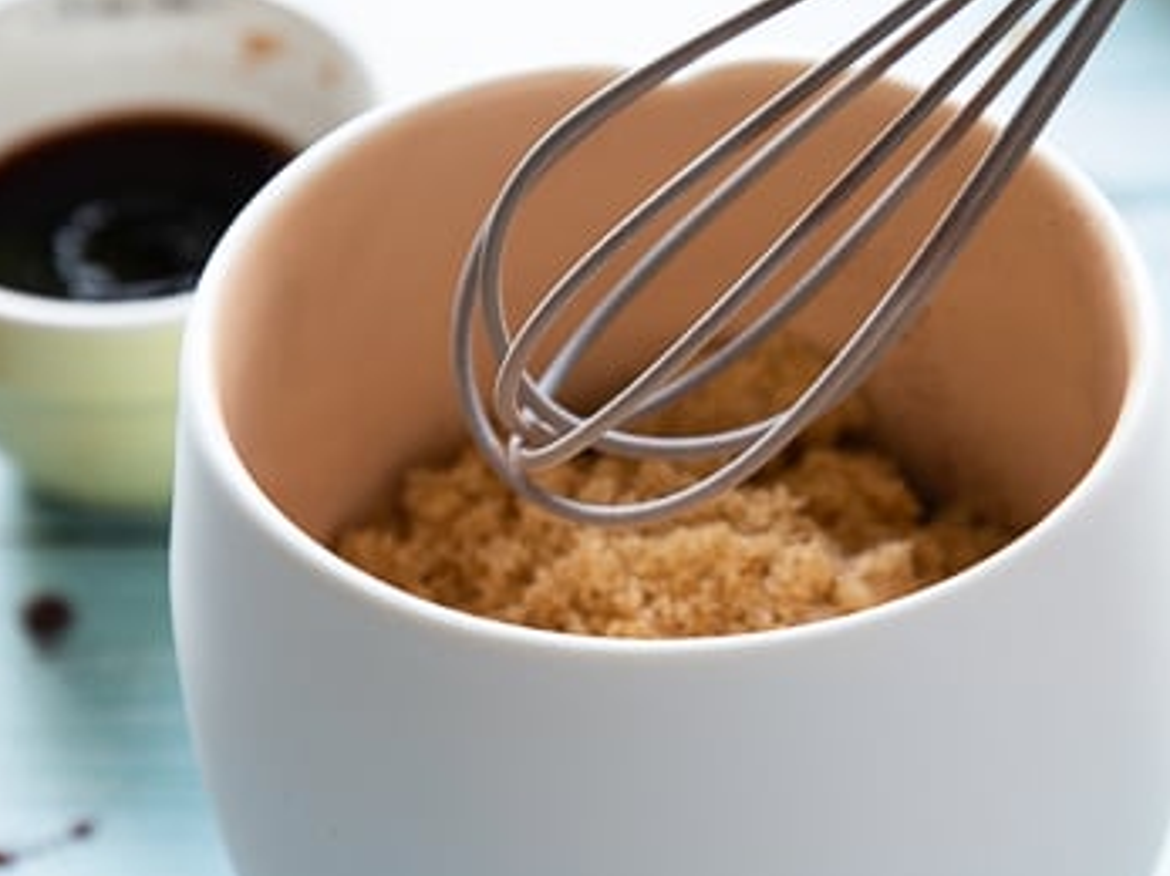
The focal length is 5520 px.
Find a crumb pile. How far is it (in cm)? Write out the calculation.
Location: (679, 557)
Edges: (348, 557), (996, 523)
Apparent size = sqrt((996 - 348)**2 + (557 - 523)**2) = 649 px
True size ~ 6.1 cm
Depth = focal length * true size / apparent size = 5520 * 6.1 / 649 = 51.9 cm
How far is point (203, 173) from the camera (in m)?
0.607
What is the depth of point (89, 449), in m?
0.586
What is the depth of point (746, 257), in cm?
54.6
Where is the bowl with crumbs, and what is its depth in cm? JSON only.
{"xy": [686, 692], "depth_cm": 46.0}
